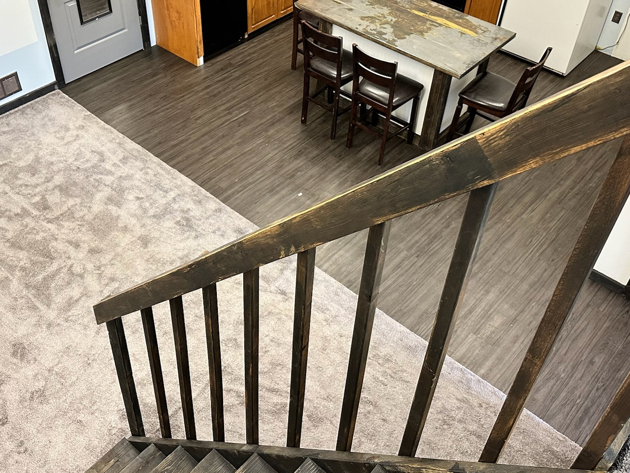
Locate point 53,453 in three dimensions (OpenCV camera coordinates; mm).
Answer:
(-1365, 1122, 3595)

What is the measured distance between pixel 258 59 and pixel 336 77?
139cm

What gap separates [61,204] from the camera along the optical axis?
487 centimetres

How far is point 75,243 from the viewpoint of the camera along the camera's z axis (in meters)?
4.61

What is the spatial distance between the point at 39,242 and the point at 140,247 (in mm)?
697

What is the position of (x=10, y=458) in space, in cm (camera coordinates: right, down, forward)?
(-157, 114, 356)

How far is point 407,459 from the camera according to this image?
1.40m

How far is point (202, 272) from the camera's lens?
175 cm

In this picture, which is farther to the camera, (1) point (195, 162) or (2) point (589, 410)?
(1) point (195, 162)

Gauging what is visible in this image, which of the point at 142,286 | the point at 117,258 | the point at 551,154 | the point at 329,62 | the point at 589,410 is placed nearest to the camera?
the point at 551,154

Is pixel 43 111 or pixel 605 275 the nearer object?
pixel 605 275

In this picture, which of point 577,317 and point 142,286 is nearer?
point 142,286

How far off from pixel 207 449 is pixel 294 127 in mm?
3511

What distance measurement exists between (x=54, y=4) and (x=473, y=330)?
4.18m

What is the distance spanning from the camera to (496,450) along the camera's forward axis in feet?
3.94

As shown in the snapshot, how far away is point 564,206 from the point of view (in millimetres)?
4976

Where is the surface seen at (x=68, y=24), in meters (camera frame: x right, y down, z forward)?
(-2.12, -1.81, 5.65)

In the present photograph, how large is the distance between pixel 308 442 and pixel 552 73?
4.34 meters

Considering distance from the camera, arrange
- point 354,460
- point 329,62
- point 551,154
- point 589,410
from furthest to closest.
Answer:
point 329,62 → point 589,410 → point 354,460 → point 551,154

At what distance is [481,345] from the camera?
411cm

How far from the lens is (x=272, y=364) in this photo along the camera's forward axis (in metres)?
4.01

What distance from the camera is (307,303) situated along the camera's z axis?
4.95 feet

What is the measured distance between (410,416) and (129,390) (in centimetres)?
176
